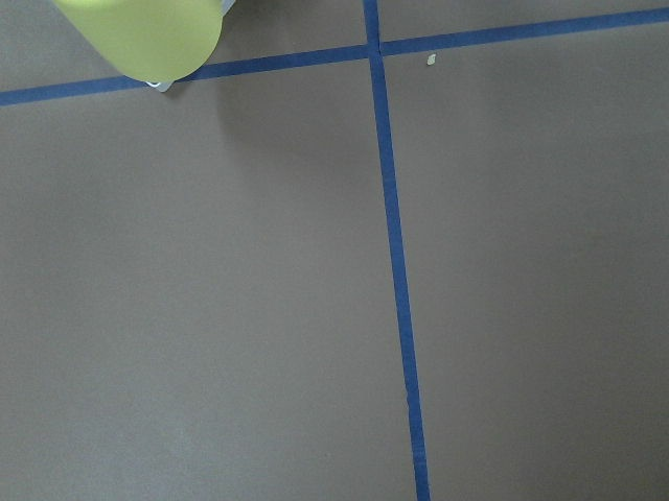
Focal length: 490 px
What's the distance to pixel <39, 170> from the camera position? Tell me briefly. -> About 35.8 centimeters from the camera.
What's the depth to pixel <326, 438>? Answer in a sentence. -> The depth is 36.8 centimeters.
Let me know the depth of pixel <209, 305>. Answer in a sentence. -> Pixel <209, 305> sits about 36.2 centimeters away.
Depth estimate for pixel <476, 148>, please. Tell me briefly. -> Somewhere near 34.9 centimeters.
